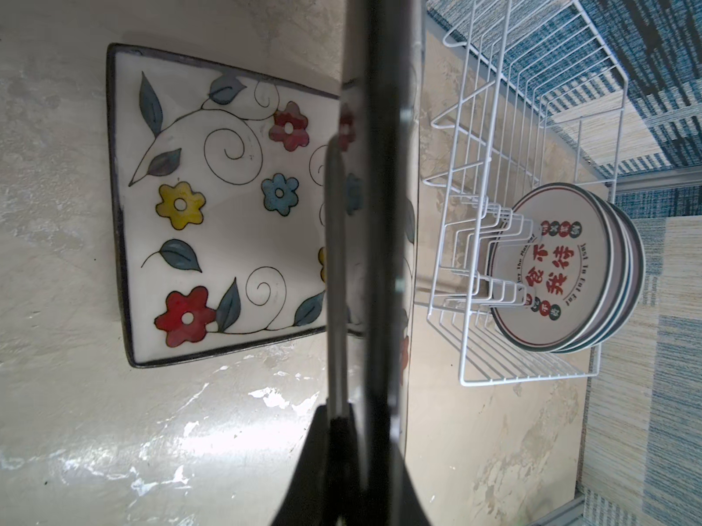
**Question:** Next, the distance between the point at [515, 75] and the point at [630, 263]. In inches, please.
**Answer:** about 13.2 in

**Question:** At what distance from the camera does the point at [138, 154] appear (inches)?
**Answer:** about 7.8 in

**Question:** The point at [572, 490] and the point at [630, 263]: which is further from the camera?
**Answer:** the point at [572, 490]

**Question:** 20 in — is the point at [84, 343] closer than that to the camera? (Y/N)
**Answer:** Y

